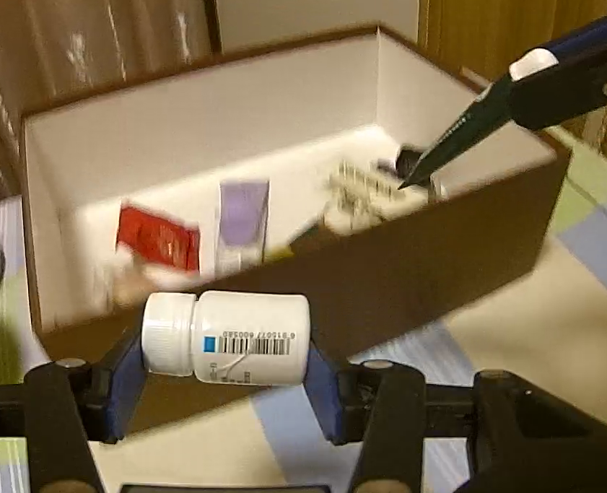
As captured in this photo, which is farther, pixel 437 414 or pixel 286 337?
pixel 286 337

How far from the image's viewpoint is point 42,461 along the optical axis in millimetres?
66

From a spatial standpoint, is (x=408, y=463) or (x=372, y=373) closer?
(x=408, y=463)

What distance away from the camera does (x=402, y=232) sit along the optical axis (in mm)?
287

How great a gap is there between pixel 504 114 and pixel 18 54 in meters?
1.322

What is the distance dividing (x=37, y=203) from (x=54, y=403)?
30.5cm

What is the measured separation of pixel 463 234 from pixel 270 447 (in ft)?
0.562

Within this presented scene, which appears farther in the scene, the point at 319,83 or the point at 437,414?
the point at 319,83

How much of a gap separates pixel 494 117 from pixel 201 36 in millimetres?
1288

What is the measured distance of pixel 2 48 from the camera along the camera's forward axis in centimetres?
110.9

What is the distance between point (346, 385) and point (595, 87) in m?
0.120

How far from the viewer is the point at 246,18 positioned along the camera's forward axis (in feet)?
3.762

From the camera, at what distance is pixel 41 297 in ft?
0.827

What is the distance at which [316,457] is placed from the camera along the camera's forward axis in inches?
11.96

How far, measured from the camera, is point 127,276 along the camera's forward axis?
14.95 inches

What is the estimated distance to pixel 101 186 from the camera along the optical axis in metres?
0.458

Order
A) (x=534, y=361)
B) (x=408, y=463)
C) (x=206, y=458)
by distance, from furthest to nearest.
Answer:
(x=534, y=361) → (x=206, y=458) → (x=408, y=463)

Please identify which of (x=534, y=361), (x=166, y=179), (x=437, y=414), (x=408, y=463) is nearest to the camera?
(x=408, y=463)

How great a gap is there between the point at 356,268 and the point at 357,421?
18.5 centimetres

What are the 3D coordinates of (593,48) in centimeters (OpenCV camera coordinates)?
(9.6, -6.1, 14.7)

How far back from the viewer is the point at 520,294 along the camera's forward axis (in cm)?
39.2

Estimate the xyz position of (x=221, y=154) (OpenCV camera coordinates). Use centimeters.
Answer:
(-7.6, -8.6, 49.5)

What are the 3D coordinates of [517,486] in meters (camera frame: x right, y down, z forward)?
(0.030, 0.032, 0.063)
